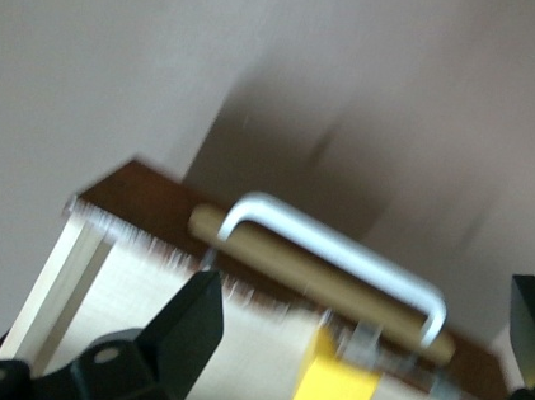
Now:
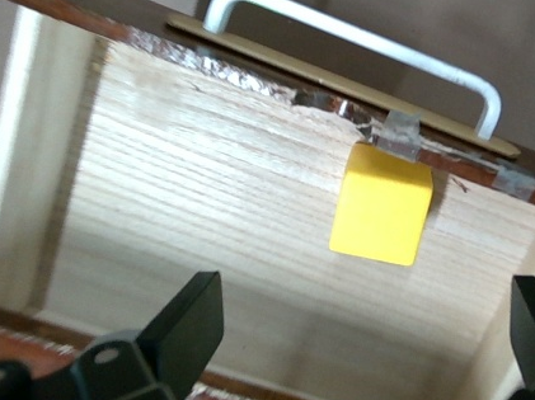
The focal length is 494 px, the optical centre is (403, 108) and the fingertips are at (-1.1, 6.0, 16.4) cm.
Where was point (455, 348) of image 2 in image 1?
out of view
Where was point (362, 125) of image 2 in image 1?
[333, 339]
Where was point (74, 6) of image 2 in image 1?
[115, 224]
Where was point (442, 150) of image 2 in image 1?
[392, 366]
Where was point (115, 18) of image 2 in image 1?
[147, 229]
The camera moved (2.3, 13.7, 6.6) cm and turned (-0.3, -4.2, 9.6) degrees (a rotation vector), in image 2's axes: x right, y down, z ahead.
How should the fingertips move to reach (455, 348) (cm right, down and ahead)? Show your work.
Same point in image 1: out of view, so can't triangulate
Estimated depth ≈ 35.3 cm
Right of the camera ≈ 3.8 cm
Down from the camera ≈ 17.3 cm
From the fingertips = (right, down, depth) - fingertips = (3.8, 17.3, 35.3) - (-1.1, 6.0, 16.4) = (4.9, 11.3, 18.9) cm
Between the fingers? no
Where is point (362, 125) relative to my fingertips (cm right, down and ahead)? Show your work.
Same point in image 1: (333, 339)
Lens distortion: small
Without the rotation = (333, 339) rotated by (0.3, 4.2, -9.6) degrees = (408, 340)
Disparity in y = 340 - 125 = 215 px
Pixels from centre = 340 - 108 = 232 px
Depth = (focal length * move down - pixels from centre * move ahead) / disparity = (494 * 13.7 - 232 * 6.6) / 215 = (6767.8 - 1531.2) / 215 = 5236.6 / 215 = 24.4 cm
Right of the camera = (x - centre x) * depth / focal length = (362 - 403) * 24.4 / 494 = -2.0 cm
Down from the camera = (y - centre y) * depth / focal length = (125 - 108) * 24.4 / 494 = 0.8 cm
From the fingertips = (right, down, depth) - fingertips = (-2.0, 0.8, 24.4) - (-1.1, 6.0, 16.4) = (-0.9, -5.2, 8.0) cm
Between the fingers? no
